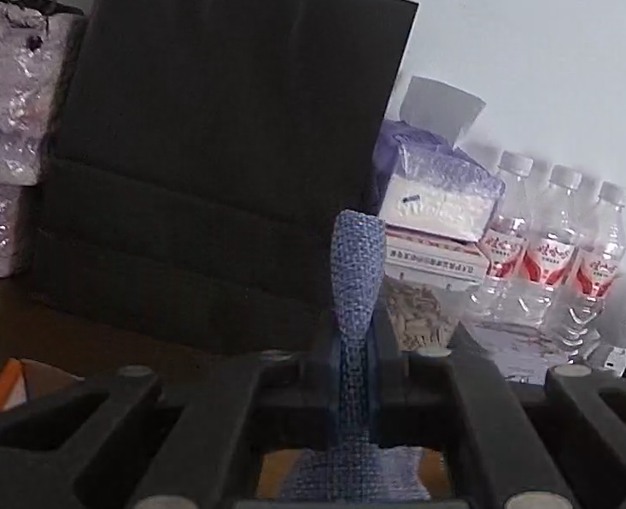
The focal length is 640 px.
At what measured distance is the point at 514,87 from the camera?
0.609 meters

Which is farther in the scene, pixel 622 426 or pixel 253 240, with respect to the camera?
pixel 253 240

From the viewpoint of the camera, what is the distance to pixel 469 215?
51.3 centimetres

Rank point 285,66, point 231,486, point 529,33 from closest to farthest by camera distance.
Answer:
point 231,486 → point 285,66 → point 529,33

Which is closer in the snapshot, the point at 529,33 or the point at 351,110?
the point at 351,110

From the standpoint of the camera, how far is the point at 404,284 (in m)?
0.536

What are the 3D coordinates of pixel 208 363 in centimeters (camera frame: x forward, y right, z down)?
(53.1, -8.8, 9.3)

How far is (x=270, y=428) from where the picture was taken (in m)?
0.097

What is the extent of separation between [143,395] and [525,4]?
0.608 meters

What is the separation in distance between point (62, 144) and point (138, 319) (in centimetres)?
16.0

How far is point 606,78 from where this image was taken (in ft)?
2.014

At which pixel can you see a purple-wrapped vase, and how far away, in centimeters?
(4,128), 46.6 centimeters

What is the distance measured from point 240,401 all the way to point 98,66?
0.445 meters

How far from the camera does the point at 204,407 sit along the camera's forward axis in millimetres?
87

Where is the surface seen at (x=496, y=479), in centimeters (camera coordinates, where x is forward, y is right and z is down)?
(6.7, 2.0, 2.6)

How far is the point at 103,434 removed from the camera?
0.255 feet

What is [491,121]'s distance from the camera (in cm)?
61.8
